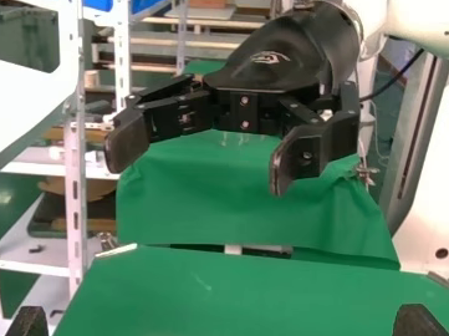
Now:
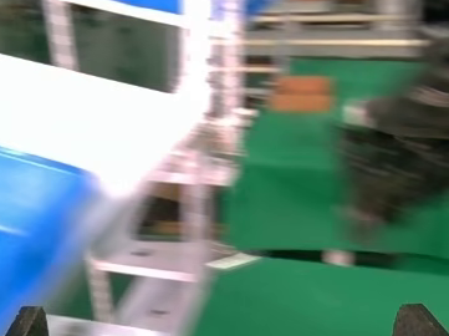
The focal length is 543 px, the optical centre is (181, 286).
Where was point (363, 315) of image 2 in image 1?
[241, 300]
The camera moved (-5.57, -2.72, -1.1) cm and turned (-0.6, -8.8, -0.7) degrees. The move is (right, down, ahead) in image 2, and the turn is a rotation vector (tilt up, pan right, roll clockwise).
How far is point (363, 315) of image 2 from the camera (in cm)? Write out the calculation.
In image 1: (241, 300)
Lens distortion: small
With the camera's turn undone = (241, 300) rotated by (0.6, 8.8, 0.7) degrees = (327, 296)
Disparity in x = 327 − 363 = -36 px
Pixels from centre = 327 − 181 = 146 px
Depth = (focal length × move right − pixels from centre × move ahead) ÷ disparity = (543 × (-5.57) − 146 × (-1.1)) ÷ (-36) = (-3024.51 − (-160.6)) ÷ (-36) = -2863.91 ÷ (-36) = 79.6 cm
